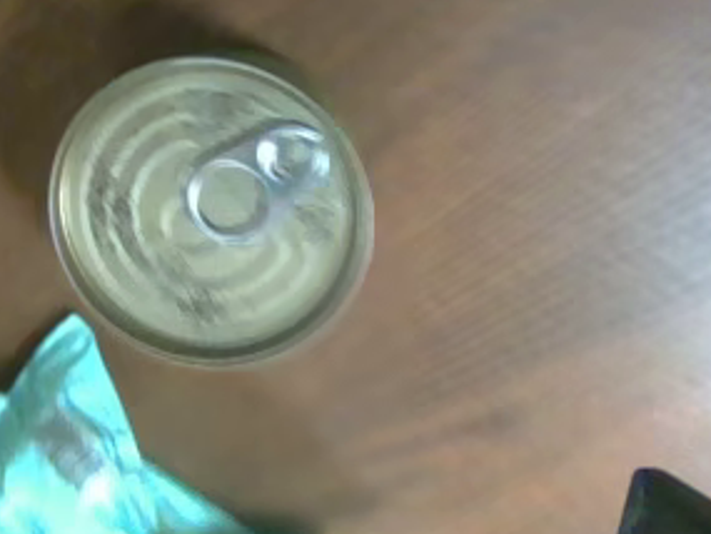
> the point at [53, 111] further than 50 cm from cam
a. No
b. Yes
a
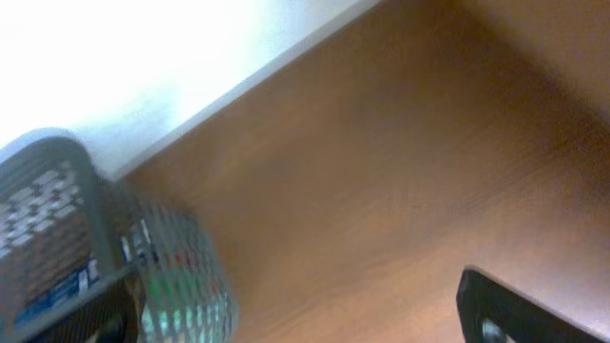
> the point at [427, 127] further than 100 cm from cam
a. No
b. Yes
a
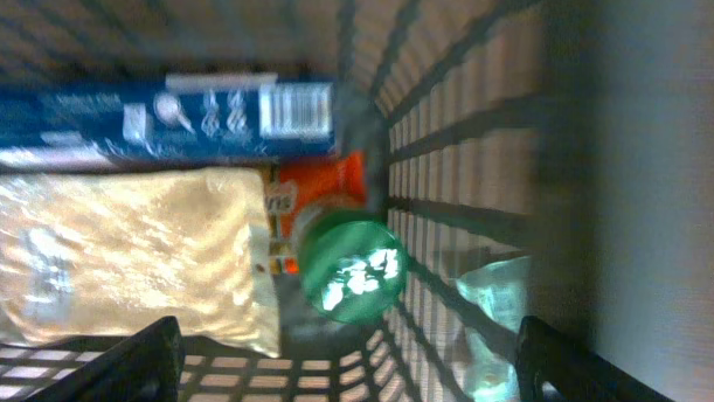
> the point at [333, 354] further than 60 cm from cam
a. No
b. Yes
a
